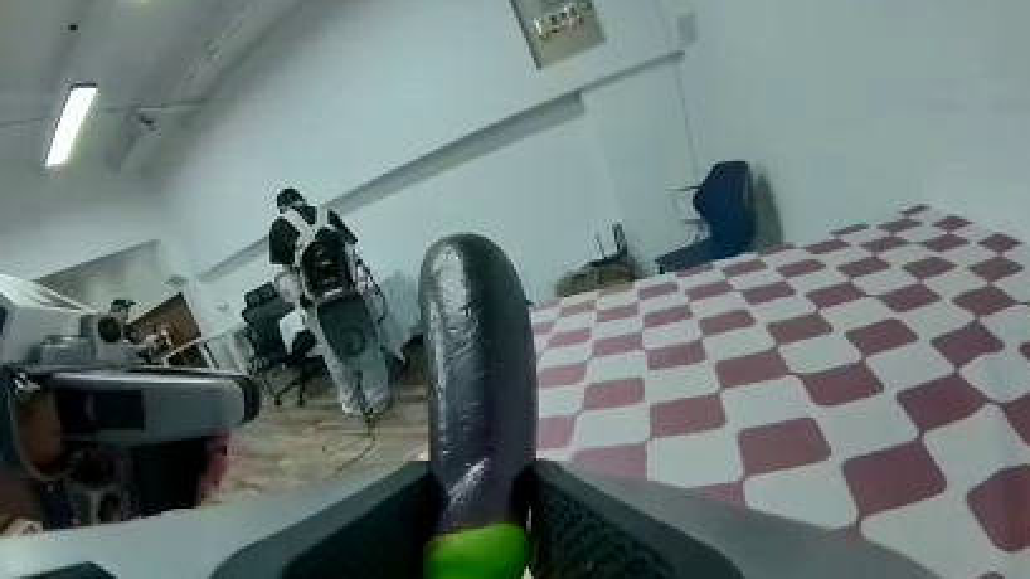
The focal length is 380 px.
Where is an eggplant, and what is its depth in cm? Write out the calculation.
Pixel: (474, 308)
Endpoints: (432, 458), (533, 457)
Size in the image = √((533 - 432)² + (458 - 457)²) = 101 px
Actual size ≈ 2.7 cm
Depth = focal length × actual size / size in the image = 380 × 2.7 / 101 = 10.2 cm
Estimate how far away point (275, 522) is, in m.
0.07
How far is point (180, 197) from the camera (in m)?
3.72
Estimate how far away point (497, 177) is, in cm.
263.1
